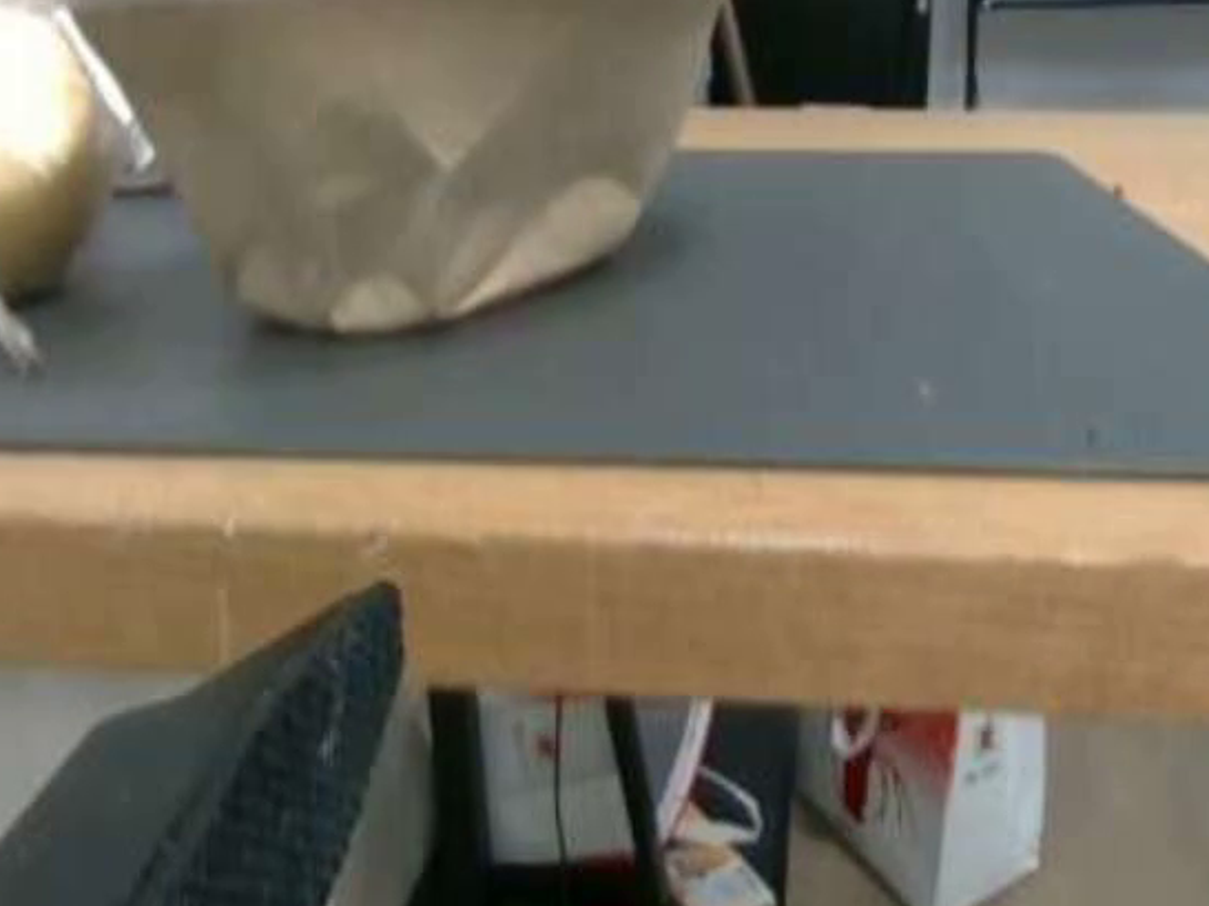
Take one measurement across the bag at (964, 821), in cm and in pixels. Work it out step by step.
Physical span ≈ 26.6 cm
Opposite edges: (825, 819), (1040, 823)
Span in the image = √((1040 − 825)² + (823 − 819)²) = 215 px
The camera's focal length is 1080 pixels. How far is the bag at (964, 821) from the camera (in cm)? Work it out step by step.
Distance = focal length × physical span ÷ span in the image = 1080 × 26.6 ÷ 215 = 133.6 cm
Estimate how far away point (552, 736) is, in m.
1.108
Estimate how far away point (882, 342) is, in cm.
24.5
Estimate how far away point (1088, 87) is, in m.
2.590
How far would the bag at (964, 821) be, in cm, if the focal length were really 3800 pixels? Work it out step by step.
Distance = focal length × physical span ÷ span in the image = 3800 × 26.6 ÷ 215 = 470.1 cm
